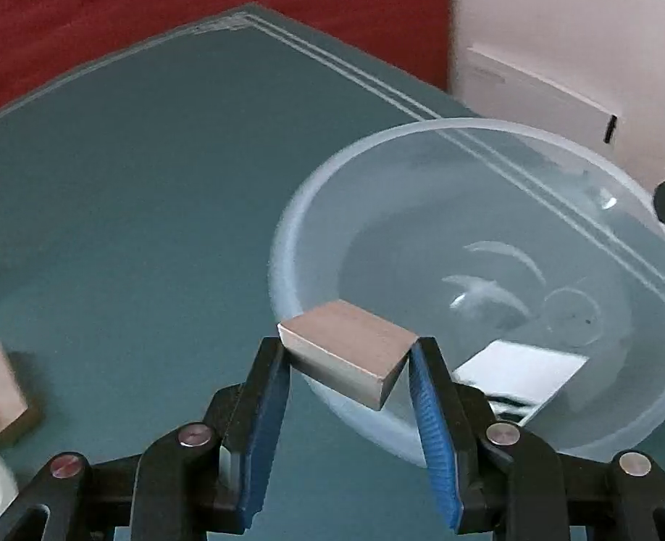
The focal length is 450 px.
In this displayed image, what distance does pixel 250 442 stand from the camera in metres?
0.08

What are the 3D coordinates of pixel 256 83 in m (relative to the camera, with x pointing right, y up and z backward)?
(-0.069, 0.164, -0.367)

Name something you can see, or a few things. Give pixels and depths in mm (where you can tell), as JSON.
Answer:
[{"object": "green table", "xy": [134, 188], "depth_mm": 288}, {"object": "white box", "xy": [525, 366]}, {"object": "tan wooden block", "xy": [348, 352], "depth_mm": 109}]

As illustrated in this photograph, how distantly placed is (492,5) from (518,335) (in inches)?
33.68

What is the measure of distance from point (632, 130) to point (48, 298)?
0.89m

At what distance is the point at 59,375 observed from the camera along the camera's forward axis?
0.20 meters

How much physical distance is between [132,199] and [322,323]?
220 mm

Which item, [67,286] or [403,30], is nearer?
[67,286]

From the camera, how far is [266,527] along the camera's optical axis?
0.495 feet

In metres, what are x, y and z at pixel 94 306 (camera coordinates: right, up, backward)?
(-0.133, -0.023, -0.225)

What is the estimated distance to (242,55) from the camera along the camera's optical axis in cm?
41.1

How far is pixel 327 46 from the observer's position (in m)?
0.41

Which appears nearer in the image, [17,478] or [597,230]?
[17,478]

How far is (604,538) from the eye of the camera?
0.191 ft

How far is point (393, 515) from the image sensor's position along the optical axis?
0.15 meters

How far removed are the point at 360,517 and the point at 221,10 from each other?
24.39 inches

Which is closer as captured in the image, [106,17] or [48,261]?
[48,261]

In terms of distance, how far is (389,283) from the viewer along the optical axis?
22.1 centimetres
